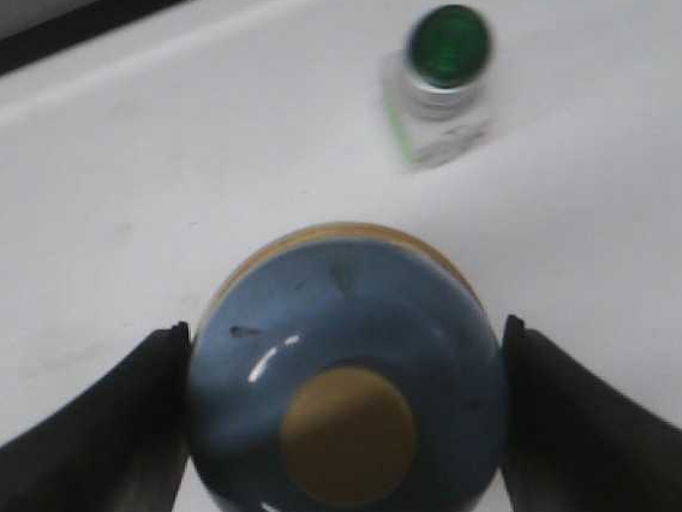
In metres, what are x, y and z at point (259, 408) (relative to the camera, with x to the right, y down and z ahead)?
(-0.012, 0.023, 0.090)

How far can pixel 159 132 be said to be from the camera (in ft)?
0.835

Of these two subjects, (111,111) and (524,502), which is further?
(111,111)

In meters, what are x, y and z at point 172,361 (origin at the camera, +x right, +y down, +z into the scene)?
(-0.030, 0.019, 0.107)

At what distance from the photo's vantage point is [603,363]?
0.234m

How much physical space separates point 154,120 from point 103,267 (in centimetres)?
6.6

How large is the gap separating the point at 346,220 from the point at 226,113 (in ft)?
0.232

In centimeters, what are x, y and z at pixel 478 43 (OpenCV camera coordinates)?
(4.0, -6.2, 17.0)

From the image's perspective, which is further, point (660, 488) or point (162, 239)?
point (162, 239)

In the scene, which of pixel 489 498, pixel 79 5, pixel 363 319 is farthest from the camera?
pixel 79 5

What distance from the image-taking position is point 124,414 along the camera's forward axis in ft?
0.282

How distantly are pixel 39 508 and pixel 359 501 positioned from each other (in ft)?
0.139

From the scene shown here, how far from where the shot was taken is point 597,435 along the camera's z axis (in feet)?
0.259

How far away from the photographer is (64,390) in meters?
0.240

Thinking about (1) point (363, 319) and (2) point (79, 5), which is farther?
(2) point (79, 5)

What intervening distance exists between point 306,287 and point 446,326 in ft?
0.076

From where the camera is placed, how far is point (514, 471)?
10.6 cm

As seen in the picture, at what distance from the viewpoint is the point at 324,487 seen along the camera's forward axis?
3.45 inches

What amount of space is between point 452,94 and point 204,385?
4.68 inches

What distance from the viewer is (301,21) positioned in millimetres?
260

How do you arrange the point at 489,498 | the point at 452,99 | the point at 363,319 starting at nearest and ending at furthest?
the point at 363,319 → the point at 452,99 → the point at 489,498

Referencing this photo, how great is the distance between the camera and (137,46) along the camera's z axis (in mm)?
260

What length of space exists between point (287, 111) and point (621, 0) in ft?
0.506
